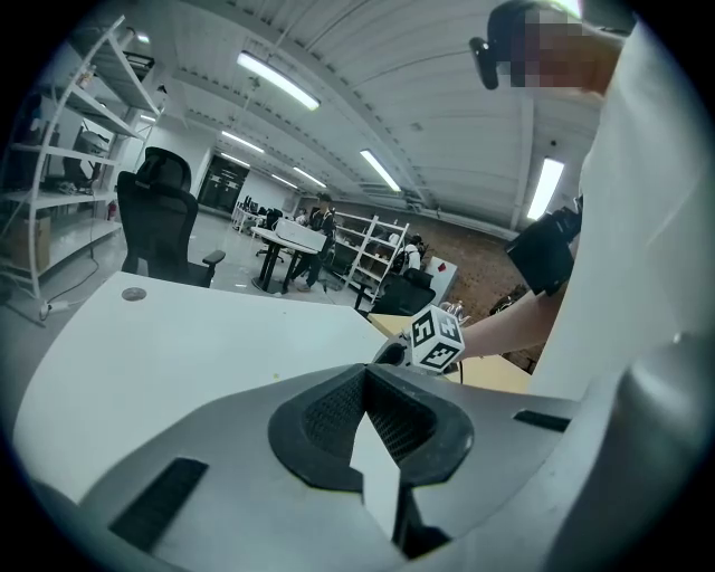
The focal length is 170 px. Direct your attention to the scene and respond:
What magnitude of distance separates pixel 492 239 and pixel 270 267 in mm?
4091

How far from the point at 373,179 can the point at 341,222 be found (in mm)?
1610

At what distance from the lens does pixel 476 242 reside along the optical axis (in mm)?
3162

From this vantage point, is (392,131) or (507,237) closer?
(392,131)

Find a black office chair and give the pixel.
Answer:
(162, 218)

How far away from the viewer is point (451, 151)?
189.4 centimetres

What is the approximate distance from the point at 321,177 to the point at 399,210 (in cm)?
262.2

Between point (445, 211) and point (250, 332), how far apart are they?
4.68 m

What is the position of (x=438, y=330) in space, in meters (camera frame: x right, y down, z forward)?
(0.115, 0.071, 0.234)

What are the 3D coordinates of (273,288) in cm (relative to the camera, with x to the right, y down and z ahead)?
(-126.8, 8.8, 226.9)

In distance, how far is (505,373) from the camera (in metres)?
0.72

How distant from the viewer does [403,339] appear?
1.092ft

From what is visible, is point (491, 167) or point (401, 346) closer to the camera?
point (401, 346)

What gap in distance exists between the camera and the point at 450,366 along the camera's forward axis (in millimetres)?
304

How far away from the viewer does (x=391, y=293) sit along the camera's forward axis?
180.3 centimetres

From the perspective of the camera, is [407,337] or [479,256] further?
[479,256]

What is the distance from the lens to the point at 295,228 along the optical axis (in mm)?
2103

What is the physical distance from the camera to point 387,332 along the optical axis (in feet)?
2.29
